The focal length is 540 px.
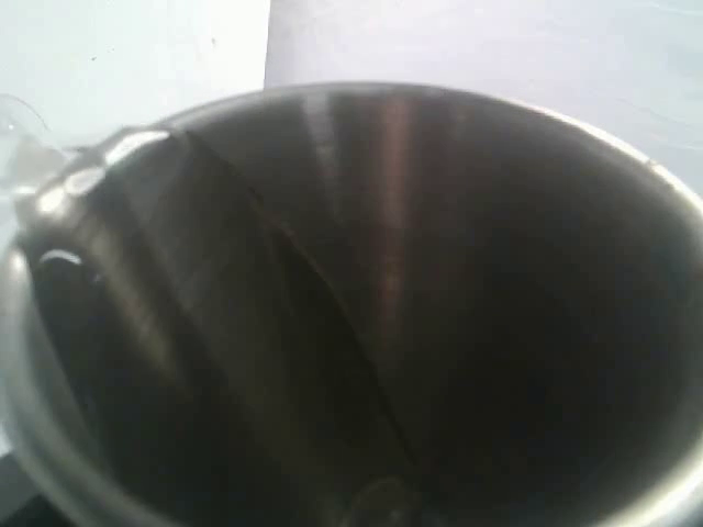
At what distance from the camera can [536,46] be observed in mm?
605

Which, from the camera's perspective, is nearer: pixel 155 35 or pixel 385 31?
pixel 155 35

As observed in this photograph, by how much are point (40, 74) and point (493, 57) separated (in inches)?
18.33

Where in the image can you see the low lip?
[66, 186]

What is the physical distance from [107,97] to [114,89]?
1.3cm

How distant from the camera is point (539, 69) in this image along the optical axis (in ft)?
1.954

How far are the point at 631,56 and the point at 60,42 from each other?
0.517m

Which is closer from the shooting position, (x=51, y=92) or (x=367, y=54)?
(x=51, y=92)

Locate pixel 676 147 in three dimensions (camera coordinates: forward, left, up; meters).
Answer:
(0.506, -0.302, 0.086)

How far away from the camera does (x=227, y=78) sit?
0.619 metres

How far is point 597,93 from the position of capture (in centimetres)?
55.8

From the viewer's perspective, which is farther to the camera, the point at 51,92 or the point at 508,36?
the point at 508,36

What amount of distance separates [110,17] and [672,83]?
512 mm

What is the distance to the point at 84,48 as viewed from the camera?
0.411 meters

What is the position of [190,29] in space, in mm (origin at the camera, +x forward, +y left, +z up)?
(562, 165, 218)

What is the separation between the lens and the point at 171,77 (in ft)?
1.681

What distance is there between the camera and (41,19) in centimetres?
37.9

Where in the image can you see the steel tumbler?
[385, 309]

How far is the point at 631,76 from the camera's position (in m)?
0.545
